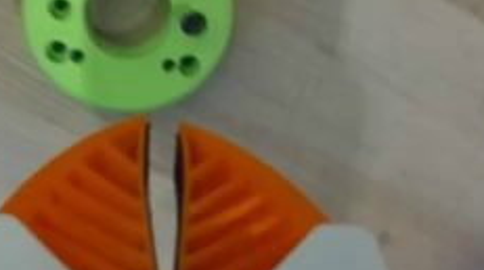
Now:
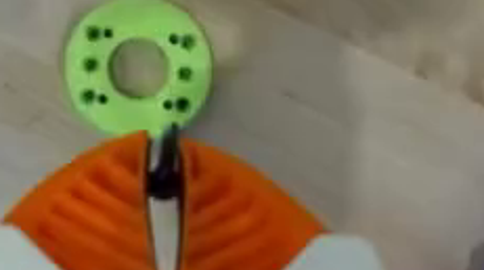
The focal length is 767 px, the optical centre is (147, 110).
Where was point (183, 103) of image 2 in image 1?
[189, 63]
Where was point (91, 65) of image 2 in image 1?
[60, 8]
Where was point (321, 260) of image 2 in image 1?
on the gripper
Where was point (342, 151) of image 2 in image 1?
[387, 125]
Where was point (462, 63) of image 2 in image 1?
out of view
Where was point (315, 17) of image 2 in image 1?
out of view
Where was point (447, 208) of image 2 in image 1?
out of view
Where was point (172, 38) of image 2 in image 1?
out of view
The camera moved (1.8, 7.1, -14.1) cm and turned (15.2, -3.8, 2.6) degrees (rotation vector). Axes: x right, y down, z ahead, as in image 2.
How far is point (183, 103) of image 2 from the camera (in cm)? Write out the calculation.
In image 1: (189, 63)
Lens distortion: small
Without the rotation = (189, 63) rotated by (-15.2, 3.8, -2.6) degrees = (244, 266)
Shift in y = 266 - 103 = 163 px
Pixels from centre = 266 - 110 = 156 px
Depth = (focal length * move down - pixels from centre * move ahead) / shift = (767 * 7.1 - 156 * (-14.1)) / 163 = (5445.7 - (-2199.6)) / 163 = 7645.3 / 163 = 46.9 cm
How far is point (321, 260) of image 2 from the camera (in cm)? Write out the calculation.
In image 1: it moves with the camera, so can't triangulate
Depth ≈ 12.9 cm
